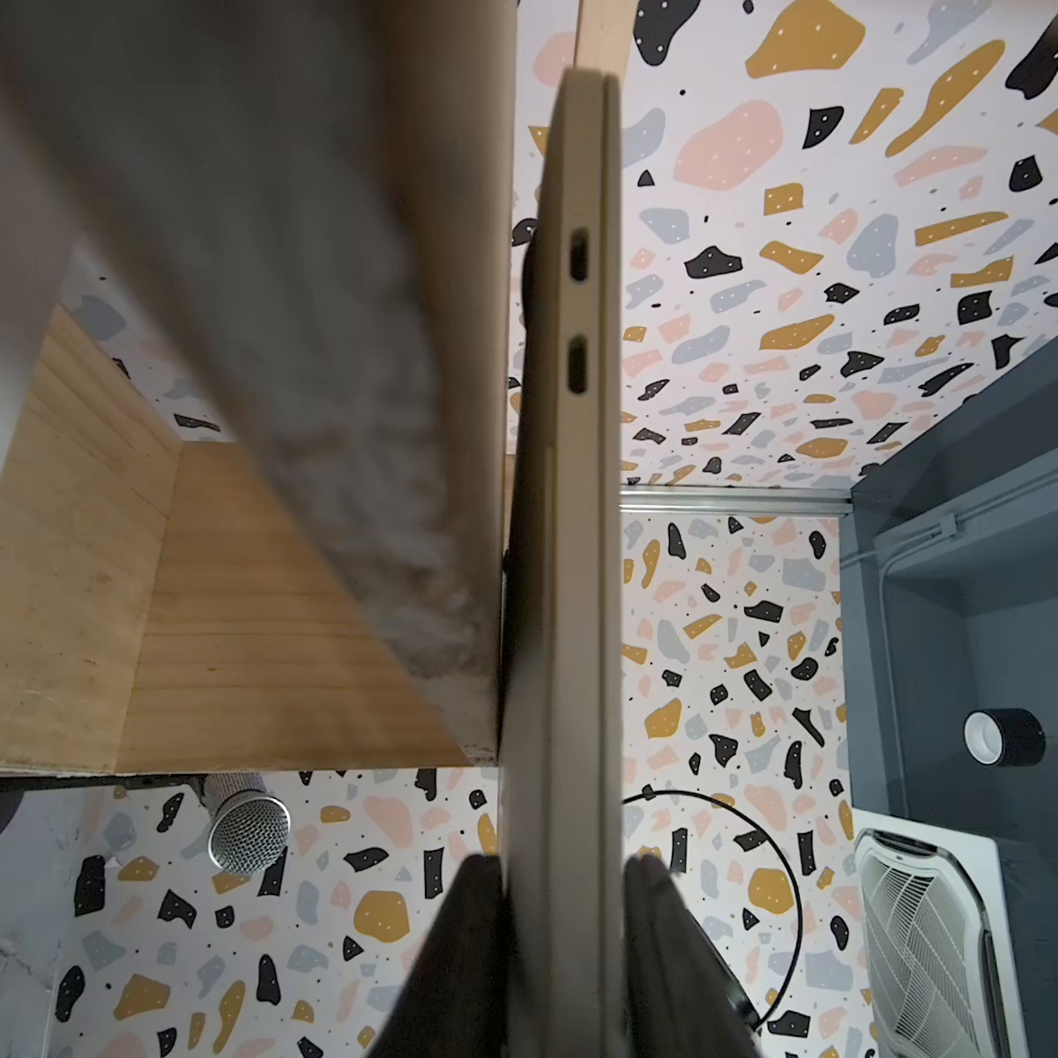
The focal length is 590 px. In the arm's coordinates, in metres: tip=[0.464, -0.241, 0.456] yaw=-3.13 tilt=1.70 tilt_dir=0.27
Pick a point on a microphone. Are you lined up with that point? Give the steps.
Microphone: pixel (249, 813)
Spot straight below the gripper: left of the picture
Gap right in the picture ≈ -0.312 m, ignoring height (the point only appears right of the landing spot because of the viewpoint)
Gap up in the picture ≈ 0.180 m
Picture right, in the arm's axes = (cos(yaw), sin(yaw)) = (cos(-3.13), sin(-3.13)) = (-1.000, -0.012)
Picture up, in the arm's axes = (-sin(yaw), cos(yaw)) = (0.012, -1.000)
Move = gap right × picture right + gap up × picture up = -0.312 × (-1.000, -0.012) + 0.180 × (0.012, -1.000) = (0.314, -0.176) m
Goal = tip + move = (0.464, -0.241) + (0.314, -0.176) = (0.778, -0.417) m
Distance to move = √(0.314² + (-0.176)²) = 0.360 m
Lined up (within 0.02 m)? 0.360 ≥ 0.02, so no
